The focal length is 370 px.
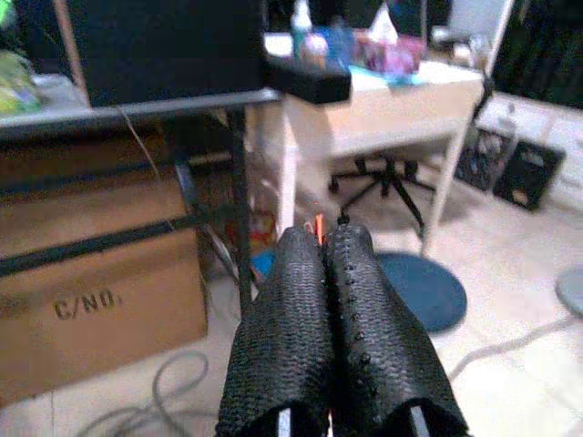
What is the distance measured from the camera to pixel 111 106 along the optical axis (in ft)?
1.701

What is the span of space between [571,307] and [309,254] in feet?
4.839

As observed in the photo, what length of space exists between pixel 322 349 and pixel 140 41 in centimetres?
54.9

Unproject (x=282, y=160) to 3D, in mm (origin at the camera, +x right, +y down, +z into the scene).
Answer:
(-16, -105, 725)

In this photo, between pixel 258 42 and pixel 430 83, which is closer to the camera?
pixel 258 42

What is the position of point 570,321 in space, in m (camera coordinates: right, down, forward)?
(0.885, 0.340, 1.160)

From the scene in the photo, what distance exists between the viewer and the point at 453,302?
0.774 meters

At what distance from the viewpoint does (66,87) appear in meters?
0.619

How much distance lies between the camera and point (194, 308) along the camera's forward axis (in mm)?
972

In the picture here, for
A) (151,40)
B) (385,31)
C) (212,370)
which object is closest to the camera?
(151,40)

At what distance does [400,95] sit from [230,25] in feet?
1.349

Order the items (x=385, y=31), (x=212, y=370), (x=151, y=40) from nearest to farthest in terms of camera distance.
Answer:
1. (x=151, y=40)
2. (x=385, y=31)
3. (x=212, y=370)

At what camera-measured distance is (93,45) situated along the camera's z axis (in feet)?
1.556

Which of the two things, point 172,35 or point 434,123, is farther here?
point 434,123

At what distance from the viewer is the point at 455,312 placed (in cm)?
75.6

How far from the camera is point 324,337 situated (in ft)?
0.201

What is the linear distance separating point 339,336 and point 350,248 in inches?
0.79

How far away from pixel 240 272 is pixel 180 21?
514mm

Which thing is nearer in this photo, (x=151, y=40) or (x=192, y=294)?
(x=151, y=40)

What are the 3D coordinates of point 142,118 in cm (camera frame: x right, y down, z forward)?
(-21.6, -13.9, 53.5)

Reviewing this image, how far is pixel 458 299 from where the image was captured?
0.786 m

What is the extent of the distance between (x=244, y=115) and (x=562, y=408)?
103.3 cm

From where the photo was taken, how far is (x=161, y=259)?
84.5 centimetres
